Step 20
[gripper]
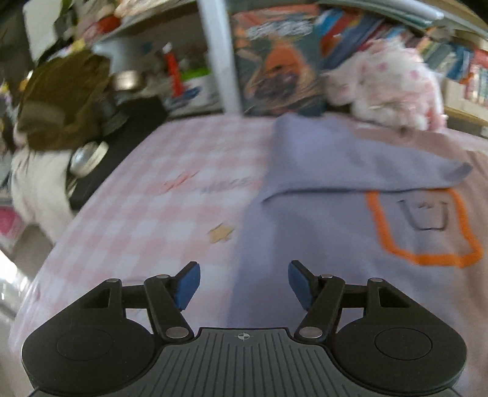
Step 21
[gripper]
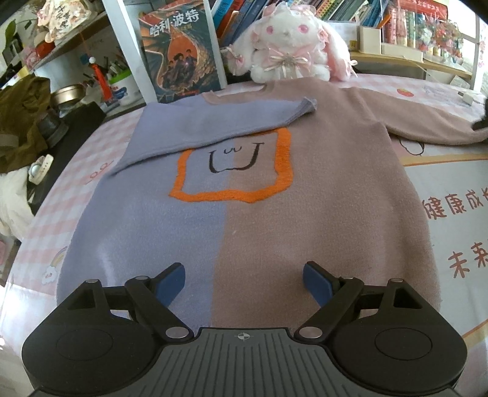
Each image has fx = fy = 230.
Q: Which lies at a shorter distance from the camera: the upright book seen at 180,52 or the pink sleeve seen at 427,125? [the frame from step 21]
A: The pink sleeve is nearer the lens.
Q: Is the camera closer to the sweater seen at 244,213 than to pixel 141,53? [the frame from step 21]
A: yes
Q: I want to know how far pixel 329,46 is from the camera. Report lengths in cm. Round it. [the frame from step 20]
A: Around 38cm.
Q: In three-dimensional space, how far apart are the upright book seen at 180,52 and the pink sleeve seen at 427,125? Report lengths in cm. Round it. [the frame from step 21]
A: I'd say 47cm.
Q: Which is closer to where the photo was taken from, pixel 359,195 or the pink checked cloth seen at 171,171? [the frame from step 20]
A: Pixel 359,195 is nearer.
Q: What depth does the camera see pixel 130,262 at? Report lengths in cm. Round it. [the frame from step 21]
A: Around 19cm.
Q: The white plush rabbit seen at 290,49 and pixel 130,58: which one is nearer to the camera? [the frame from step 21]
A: Closer: the white plush rabbit seen at 290,49
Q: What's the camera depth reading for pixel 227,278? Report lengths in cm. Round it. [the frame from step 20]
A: Depth: 19cm.
